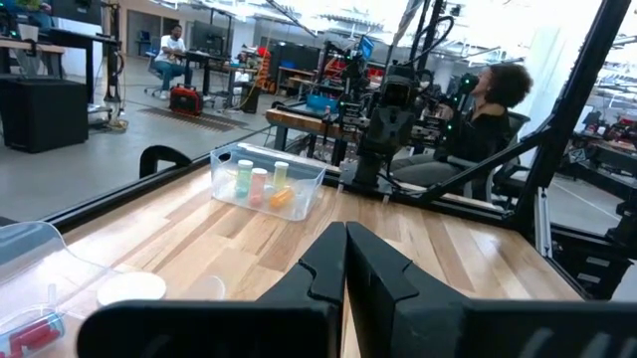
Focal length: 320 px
(1) how far away is the spot at pixel (x=385, y=163) from the camera in this shot
Measure in centimeters. Tell me briefly.
Solution: The camera sees the spot at pixel (x=385, y=163) at a depth of 77.0 centimeters.
(2) how far away is the spot at pixel (x=398, y=133) from the camera in this shot
Measure in centimeters. Tell me briefly.
Solution: The camera sees the spot at pixel (x=398, y=133) at a depth of 63.5 centimeters.
(3) how far away is the spot at pixel (x=189, y=65) from the camera in this shot
Measure in centimeters. Tell me briefly.
Solution: The camera sees the spot at pixel (x=189, y=65) at a depth of 494.4 centimeters.
(4) how far away is the spot at pixel (x=234, y=19) from the camera in this shot
Measure in centimeters. Tell me briefly.
Solution: The camera sees the spot at pixel (x=234, y=19) at a depth of 473.6 centimeters.
(5) how far away is the spot at pixel (x=97, y=214) from the camera in this shot
Measure in centimeters. Tell me briefly.
Solution: The camera sees the spot at pixel (x=97, y=214) at a depth of 45.4 centimeters.
(6) how far away is the spot at pixel (x=614, y=27) from the camera in this shot
Measure in centimeters. Tell me briefly.
Solution: The camera sees the spot at pixel (x=614, y=27) at a depth of 59.9 centimeters.
